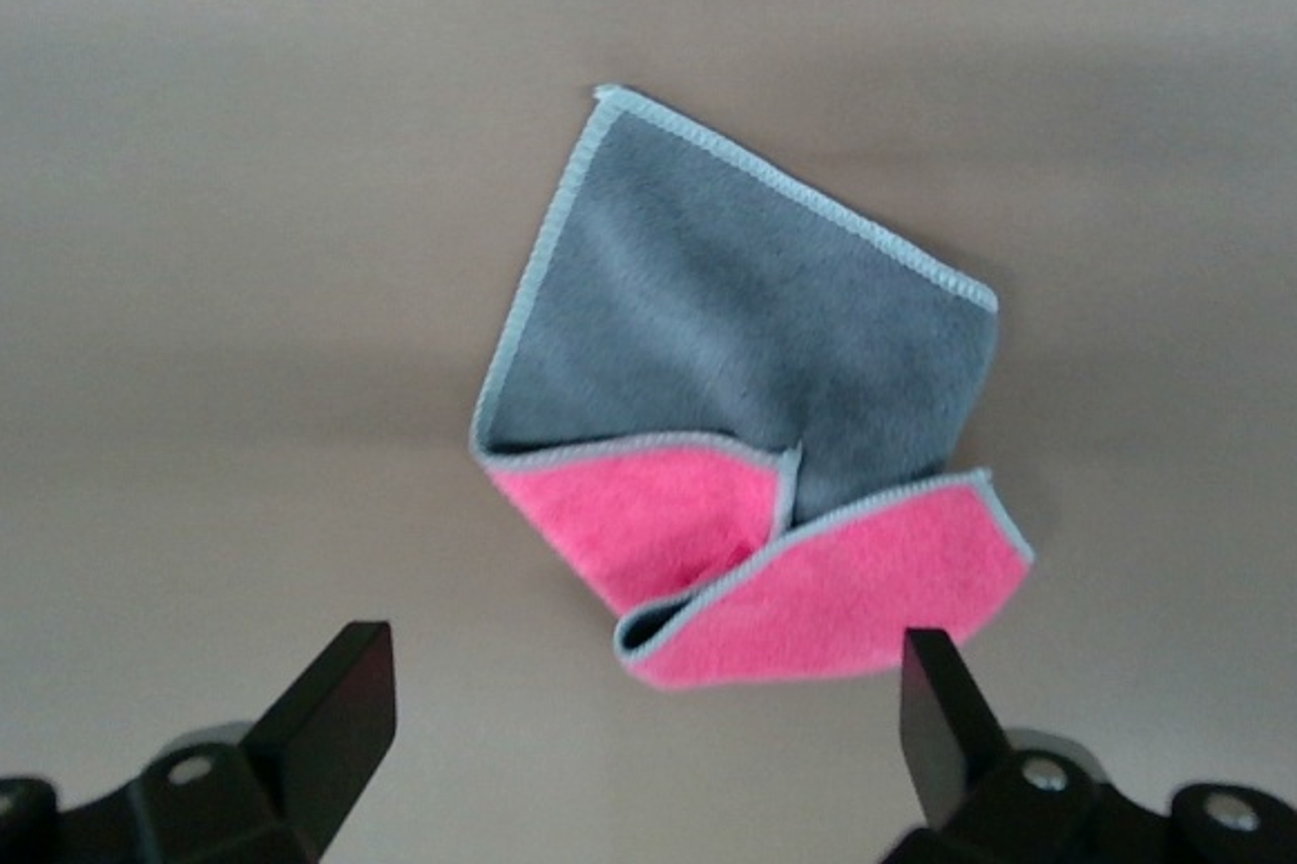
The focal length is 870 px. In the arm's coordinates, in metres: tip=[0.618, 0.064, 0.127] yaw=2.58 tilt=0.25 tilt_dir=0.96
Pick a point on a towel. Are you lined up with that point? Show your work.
Towel: at (735, 382)
Going straight down, the gripper lands at: (679, 378)
Offset right in the picture: about 0.017 m
Offset up in the picture: about 0.000 m
Picture right, in the arm's axes = (cos(yaw), sin(yaw)) = (cos(2.58), sin(2.58)) = (-0.846, 0.533)
Picture up, in the arm's axes = (-sin(yaw), cos(yaw)) = (-0.533, -0.846)
Move = offset right * picture right + offset up * picture up = 0.017 * (-0.846, 0.533) + 0.000 * (-0.533, -0.846) = (-0.014, 0.009) m
Goal = tip + move = (0.618, 0.064) + (-0.014, 0.009) = (0.604, 0.073) m
Distance to move = sqrt((-0.014)^2 + 0.009^2) = 0.017 m
Lined up (within 0.02 m)? 0.017 < 0.02, so yes
